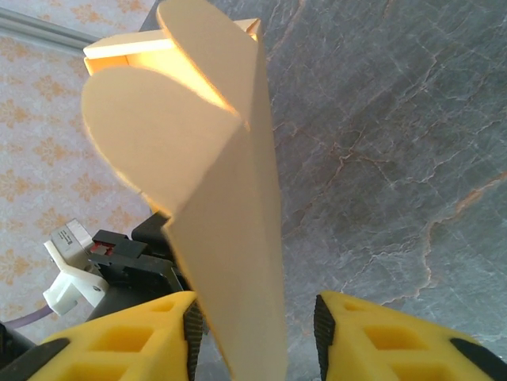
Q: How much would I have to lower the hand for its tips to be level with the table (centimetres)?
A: 18.6 cm
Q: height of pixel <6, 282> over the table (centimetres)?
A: 22.1 cm
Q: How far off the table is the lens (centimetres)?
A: 24.9 cm
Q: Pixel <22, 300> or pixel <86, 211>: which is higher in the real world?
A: pixel <22, 300>
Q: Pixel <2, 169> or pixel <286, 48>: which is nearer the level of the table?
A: pixel <286, 48>
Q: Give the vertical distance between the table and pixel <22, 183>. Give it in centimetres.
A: 20.0 cm
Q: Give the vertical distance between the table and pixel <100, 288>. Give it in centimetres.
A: 18.5 cm
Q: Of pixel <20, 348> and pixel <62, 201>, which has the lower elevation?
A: pixel <62, 201>
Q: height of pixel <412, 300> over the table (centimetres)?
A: 0.0 cm
